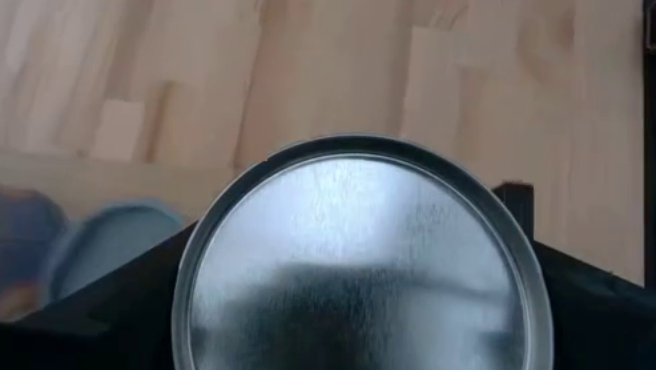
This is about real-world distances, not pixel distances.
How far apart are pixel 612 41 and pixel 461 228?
40.0cm

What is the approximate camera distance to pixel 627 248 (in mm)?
351

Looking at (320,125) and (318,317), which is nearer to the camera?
(318,317)

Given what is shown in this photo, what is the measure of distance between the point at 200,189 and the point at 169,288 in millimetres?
312

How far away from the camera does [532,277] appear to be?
3.15 inches

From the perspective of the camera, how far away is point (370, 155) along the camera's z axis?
0.089m

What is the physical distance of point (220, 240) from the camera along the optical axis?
0.272 ft

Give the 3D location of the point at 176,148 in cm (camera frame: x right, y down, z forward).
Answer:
(-13.8, -3.3, 38.4)

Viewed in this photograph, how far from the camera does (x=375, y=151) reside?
0.089 m

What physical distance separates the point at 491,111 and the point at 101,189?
35.3cm

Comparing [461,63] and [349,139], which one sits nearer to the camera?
[349,139]

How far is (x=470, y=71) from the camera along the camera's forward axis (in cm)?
38.5

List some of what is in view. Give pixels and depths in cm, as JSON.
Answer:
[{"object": "can", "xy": [359, 276], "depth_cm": 8.2}]

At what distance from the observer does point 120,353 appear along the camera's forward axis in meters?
0.060

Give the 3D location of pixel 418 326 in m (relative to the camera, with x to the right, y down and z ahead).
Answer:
(0.016, 0.025, 0.079)

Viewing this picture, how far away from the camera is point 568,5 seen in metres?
0.393

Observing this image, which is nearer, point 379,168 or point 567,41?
point 379,168

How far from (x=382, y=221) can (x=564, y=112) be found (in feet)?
1.164
